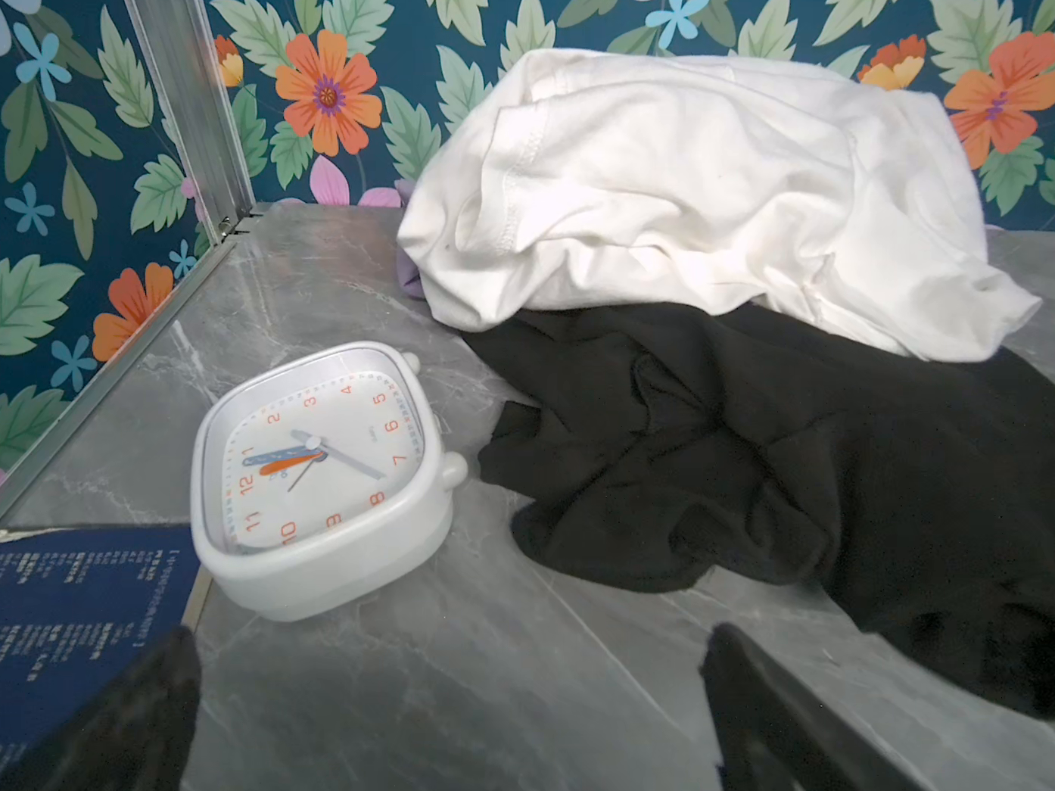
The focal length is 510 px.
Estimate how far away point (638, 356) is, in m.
0.214
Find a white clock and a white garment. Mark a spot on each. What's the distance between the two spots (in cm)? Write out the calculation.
White clock: at (326, 474), depth: about 18.9 cm
White garment: at (699, 181), depth: about 21.9 cm
Offset in the image plane: about 19.1 cm
Depth offset = 21.9 - 18.9 = 3.0 cm
Distance = sqrt(offset in the image plane^2 + depth offset^2) = sqrt(19.1^2 + 3.0^2) = 19.3 cm
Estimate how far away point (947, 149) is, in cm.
26.5
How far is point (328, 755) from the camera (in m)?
0.158
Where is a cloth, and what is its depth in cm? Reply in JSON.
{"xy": [997, 521], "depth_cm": 14.9}
